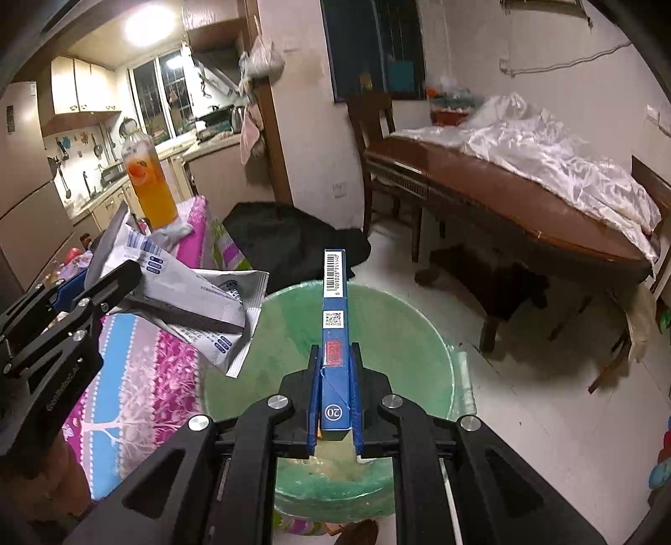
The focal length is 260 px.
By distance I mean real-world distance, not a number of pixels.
Measure the straight-line distance from point (x=168, y=143) to point (x=474, y=163).
About 358.1 cm.
I wonder if point (x=153, y=221) is further away from the camera than point (x=168, y=143). Yes or no?
No.
How much depth separates point (x=298, y=494) from point (x=209, y=125)?
About 155.8 cm.
Checking: how far is point (x=298, y=494) from point (x=153, y=221)?
About 67.7 cm.
